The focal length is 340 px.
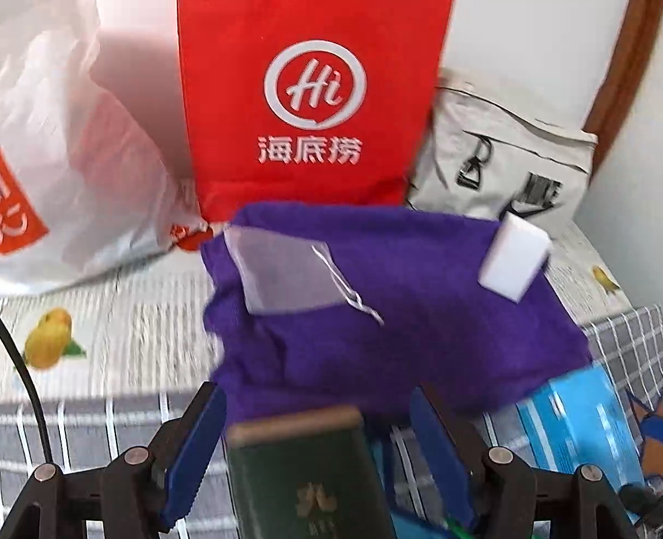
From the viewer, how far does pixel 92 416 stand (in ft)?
0.583

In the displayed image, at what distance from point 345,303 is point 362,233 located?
9.2 centimetres

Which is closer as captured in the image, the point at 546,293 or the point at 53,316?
the point at 53,316

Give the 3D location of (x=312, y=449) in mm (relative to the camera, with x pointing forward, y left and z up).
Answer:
(160, 10, -95)

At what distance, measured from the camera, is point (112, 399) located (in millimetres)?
192

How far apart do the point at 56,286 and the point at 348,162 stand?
0.313 m

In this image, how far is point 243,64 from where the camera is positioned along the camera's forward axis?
0.758 feet

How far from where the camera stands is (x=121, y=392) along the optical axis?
8.38 inches

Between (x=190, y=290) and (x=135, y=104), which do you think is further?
(x=135, y=104)

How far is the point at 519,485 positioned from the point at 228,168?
0.323 meters

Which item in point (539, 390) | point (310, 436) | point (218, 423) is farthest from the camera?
point (539, 390)

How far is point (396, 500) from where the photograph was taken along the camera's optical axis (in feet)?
0.640

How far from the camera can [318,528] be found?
131 mm

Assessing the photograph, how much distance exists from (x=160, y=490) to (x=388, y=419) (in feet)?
0.574

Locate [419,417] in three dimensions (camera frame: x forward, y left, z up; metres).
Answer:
(0.103, -0.030, -0.049)

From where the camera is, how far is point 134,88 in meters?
0.312

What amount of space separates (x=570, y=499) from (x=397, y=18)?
0.313 m

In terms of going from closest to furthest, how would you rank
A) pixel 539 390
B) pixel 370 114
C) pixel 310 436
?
pixel 310 436 → pixel 539 390 → pixel 370 114

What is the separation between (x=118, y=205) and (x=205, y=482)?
22.3cm

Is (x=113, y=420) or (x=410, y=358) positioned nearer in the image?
(x=113, y=420)

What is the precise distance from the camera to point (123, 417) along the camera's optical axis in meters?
0.186

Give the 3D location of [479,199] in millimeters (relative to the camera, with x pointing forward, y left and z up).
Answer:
(367, -174, 85)

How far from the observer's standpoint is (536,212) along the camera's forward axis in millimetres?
393
